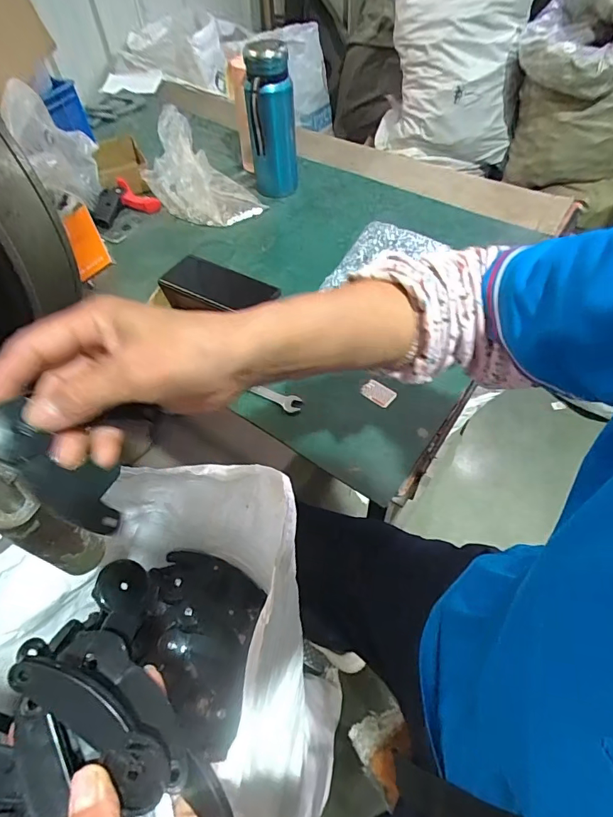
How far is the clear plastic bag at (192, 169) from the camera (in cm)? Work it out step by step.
Edges: (163, 106), (260, 215)
Physical size ≈ 23.3 cm
Size in the image = √((260 − 163)² + (215 − 106)²) = 146 px
Focal length ≈ 450 px
Distance = focal length × physical size ÷ size in the image = 450 × 23.3 ÷ 146 = 71.8 cm
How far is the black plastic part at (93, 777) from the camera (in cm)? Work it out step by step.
Edges: (152, 666), (67, 816)
Physical size ≈ 8.2 cm
Size in the image = √((152 − 67)² + (816 − 666)²) = 172 px
Distance = focal length × physical size ÷ size in the image = 450 × 8.2 ÷ 172 = 21.5 cm
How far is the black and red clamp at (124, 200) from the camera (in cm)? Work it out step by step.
Edges: (92, 218), (155, 197)
Physical size ≈ 10.5 cm
Size in the image = √((155 − 92)² + (218 − 197)²) = 66 px
Distance = focal length × physical size ÷ size in the image = 450 × 10.5 ÷ 66 = 71.6 cm
